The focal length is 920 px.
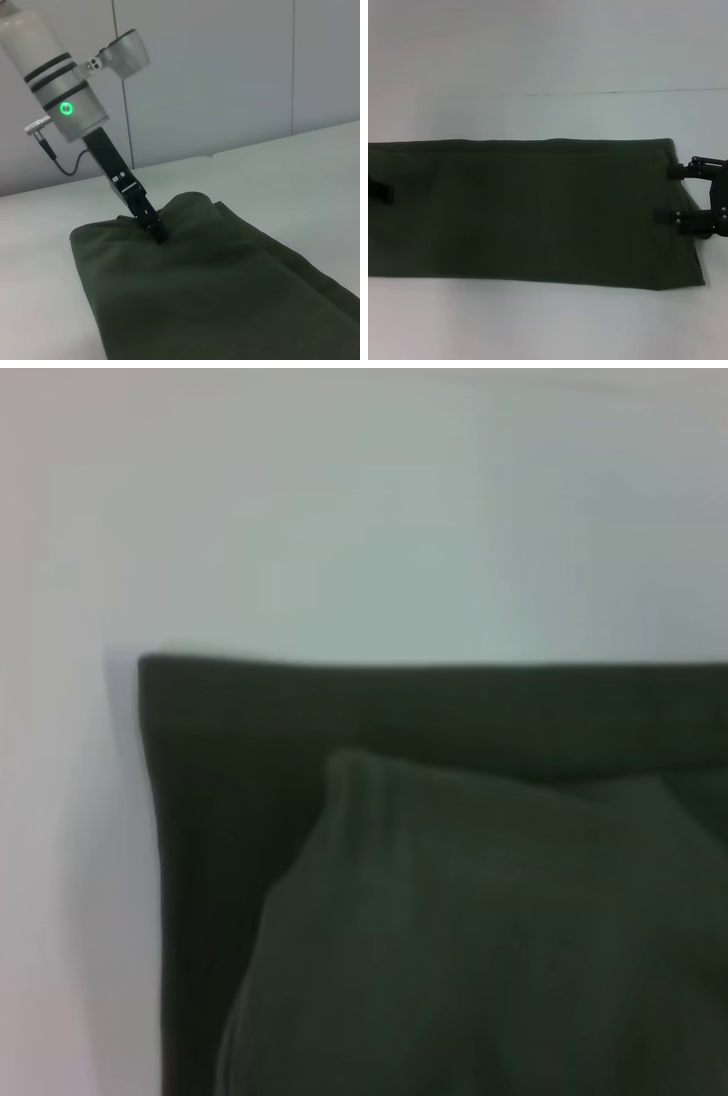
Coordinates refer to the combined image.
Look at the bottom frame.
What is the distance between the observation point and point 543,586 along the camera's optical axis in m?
0.280

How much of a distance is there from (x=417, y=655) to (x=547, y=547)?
0.059 metres

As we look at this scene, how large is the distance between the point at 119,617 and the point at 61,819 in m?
0.059

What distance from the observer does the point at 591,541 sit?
291 mm

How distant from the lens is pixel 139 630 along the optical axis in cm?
25.0

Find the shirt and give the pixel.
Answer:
[517,944]

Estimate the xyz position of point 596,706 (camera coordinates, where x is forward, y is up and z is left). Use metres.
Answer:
(0.267, 0.007, -0.067)

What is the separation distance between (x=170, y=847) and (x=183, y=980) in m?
0.032

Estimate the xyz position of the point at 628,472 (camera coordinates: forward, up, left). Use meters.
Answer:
(0.306, 0.085, -0.087)

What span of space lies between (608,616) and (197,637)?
0.403 feet

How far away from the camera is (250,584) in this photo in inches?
10.32

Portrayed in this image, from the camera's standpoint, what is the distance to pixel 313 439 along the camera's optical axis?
28.7 cm

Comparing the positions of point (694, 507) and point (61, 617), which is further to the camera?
point (694, 507)

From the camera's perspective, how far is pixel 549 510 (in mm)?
293

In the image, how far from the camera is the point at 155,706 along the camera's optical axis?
23.9 centimetres

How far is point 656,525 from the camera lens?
29.9 cm
